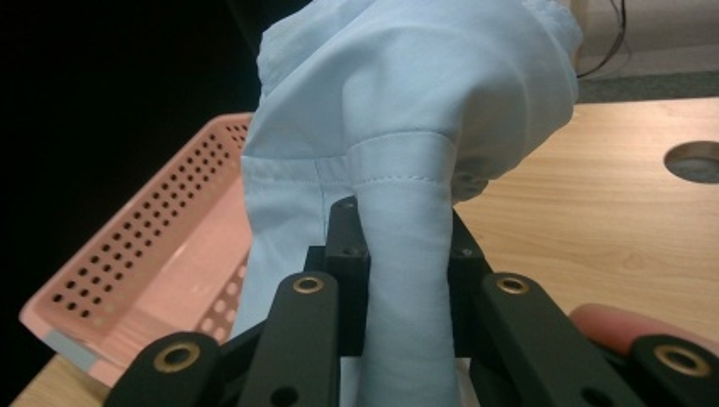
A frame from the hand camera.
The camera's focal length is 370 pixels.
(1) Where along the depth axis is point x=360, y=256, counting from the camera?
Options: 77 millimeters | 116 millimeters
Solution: 77 millimeters
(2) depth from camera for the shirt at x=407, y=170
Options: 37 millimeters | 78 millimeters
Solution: 78 millimeters
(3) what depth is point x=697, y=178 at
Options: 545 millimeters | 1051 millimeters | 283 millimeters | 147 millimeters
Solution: 283 millimeters
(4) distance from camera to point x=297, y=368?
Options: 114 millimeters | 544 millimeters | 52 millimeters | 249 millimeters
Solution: 52 millimeters
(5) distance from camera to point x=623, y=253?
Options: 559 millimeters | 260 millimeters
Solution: 260 millimeters
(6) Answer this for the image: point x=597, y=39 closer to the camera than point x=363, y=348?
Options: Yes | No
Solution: No
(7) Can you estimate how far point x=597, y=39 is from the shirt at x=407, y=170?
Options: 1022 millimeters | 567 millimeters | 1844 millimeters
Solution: 1844 millimeters
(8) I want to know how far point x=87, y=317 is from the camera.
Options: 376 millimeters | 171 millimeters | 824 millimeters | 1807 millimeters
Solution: 376 millimeters
